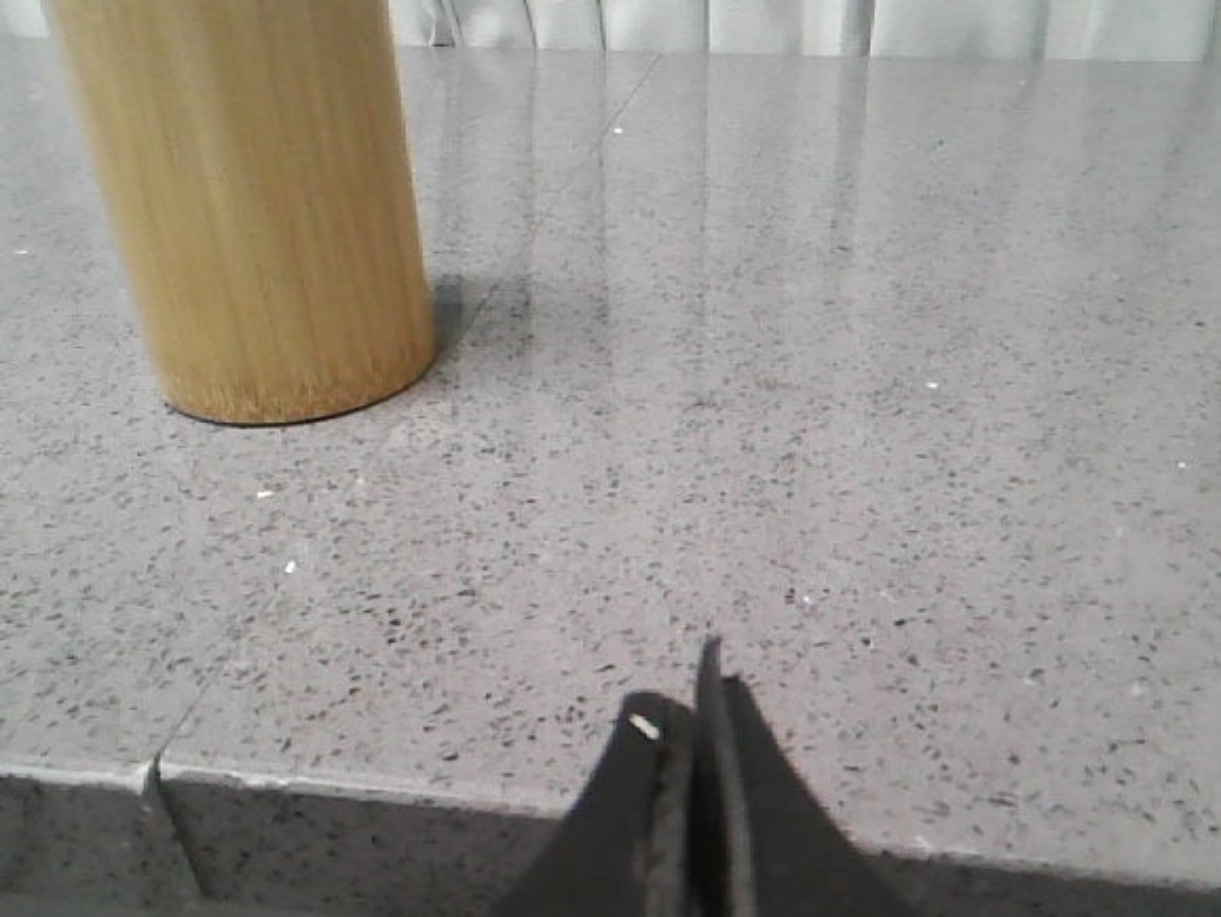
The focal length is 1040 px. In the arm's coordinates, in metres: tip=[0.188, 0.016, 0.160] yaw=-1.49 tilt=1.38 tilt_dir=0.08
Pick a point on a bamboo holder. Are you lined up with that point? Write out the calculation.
Bamboo holder: pixel (243, 201)
Where the gripper would land if it went straight down: below the image
Gap right in the image ≈ -0.106 m
Gap up in the image ≈ 0.171 m
Image right, in the arm's axes = (cos(yaw), sin(yaw)) = (cos(-1.49), sin(-1.49)) = (0.081, -0.997)
Image up, in the arm's axes = (-sin(yaw), cos(yaw)) = (0.997, 0.081)
Move = gap right × image right + gap up × image up = -0.106 × (0.081, -0.997) + 0.171 × (0.997, 0.081) = (0.162, 0.120) m
Goal = tip + move = (0.188, 0.016) + (0.162, 0.120) = (0.350, 0.136) m
Length of the move = √(0.162² + 0.120²) = 0.202 m
Lined up (within 0.02 m)? 0.202 ≥ 0.02, so no
